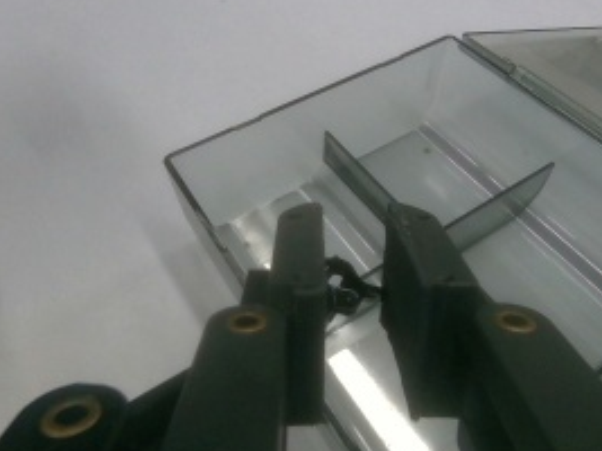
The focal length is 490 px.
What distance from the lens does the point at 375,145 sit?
211mm

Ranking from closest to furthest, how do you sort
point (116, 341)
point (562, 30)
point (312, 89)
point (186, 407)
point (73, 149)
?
point (186, 407)
point (116, 341)
point (73, 149)
point (312, 89)
point (562, 30)

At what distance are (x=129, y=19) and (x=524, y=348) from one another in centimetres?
29.3

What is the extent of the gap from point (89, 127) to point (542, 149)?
20.1cm

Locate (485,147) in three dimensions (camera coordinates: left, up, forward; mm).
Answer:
(-80, 34, 209)

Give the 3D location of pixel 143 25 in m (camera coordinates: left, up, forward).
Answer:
(0.091, 0.116, 0.282)

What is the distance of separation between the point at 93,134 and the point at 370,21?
0.164 metres

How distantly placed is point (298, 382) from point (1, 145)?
0.697ft

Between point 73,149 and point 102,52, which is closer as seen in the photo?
point 73,149

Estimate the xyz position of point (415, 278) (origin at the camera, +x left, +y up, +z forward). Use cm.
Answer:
(-1.8, -0.8, 7.8)

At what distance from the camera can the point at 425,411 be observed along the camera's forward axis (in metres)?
0.079

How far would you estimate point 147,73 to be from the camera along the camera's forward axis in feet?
0.839

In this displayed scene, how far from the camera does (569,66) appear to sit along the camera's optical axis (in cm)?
24.7

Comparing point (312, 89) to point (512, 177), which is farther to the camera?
point (312, 89)

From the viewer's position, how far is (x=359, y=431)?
0.149 metres

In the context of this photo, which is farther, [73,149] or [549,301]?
[73,149]

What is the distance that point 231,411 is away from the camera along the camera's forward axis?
0.055 metres

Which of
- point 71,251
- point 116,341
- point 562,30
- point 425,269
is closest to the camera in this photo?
point 425,269

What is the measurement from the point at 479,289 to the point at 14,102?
0.823 feet

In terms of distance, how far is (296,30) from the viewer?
275 millimetres

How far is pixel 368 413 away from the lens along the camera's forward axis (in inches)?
5.97

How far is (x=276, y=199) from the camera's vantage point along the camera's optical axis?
7.83 inches

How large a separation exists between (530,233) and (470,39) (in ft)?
0.263
